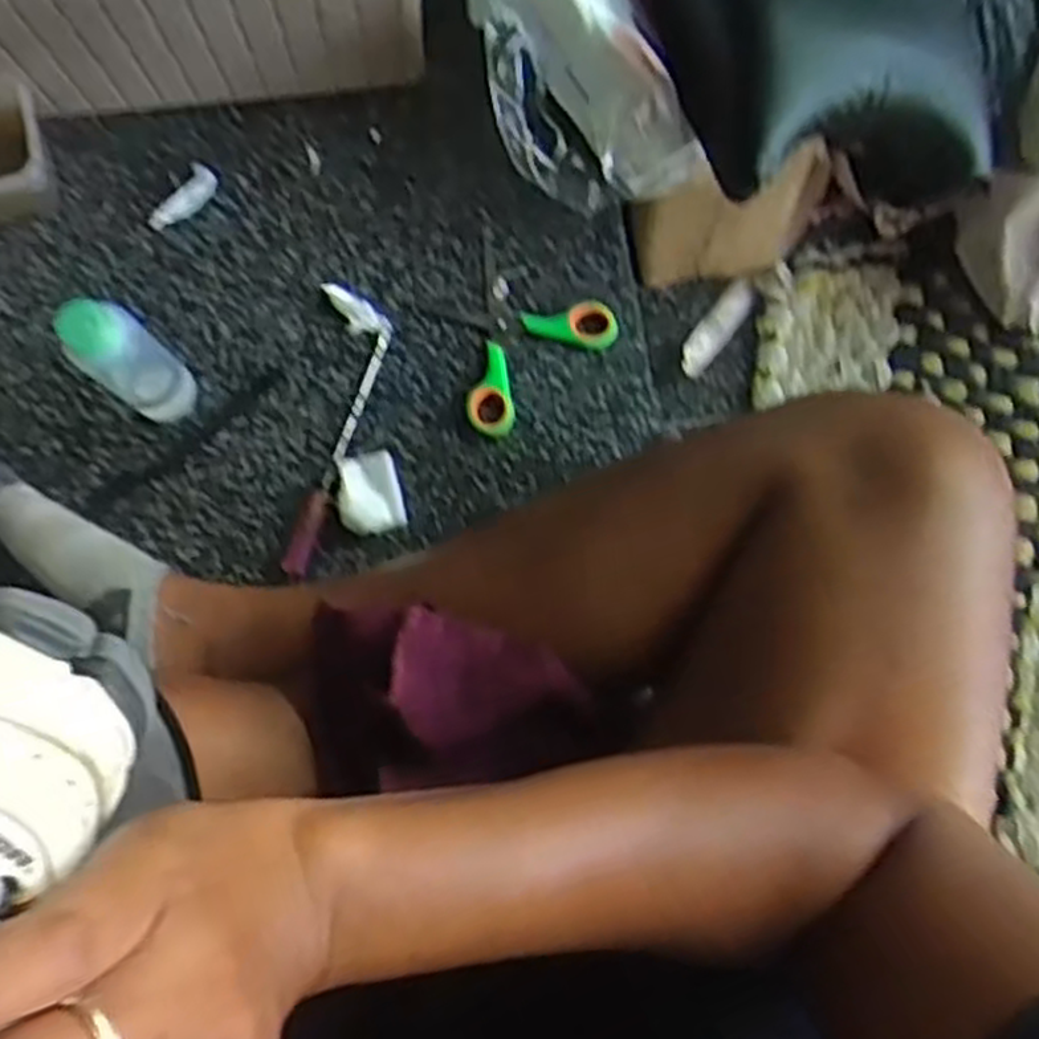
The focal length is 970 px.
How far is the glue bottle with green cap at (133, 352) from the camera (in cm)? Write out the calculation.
Edge pixels: (59, 306), (192, 413)
Physical size parallel to the image plane ≈ 10.6 cm
Size in the image = sqrt((192 - 59)^2 + (413 - 306)^2) = 171 px
Depth = focal length * physical size / size in the image = 970 * 10.6 / 171 = 60.1 cm
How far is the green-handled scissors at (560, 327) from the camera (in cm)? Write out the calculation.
Edge pixels: (599, 300), (482, 436)
Physical size parallel to the image plane ≈ 12.6 cm
Size in the image = sqrt((599 - 482)^2 + (436 - 300)^2) = 179 px
Depth = focal length * physical size / size in the image = 970 * 12.6 / 179 = 68.3 cm
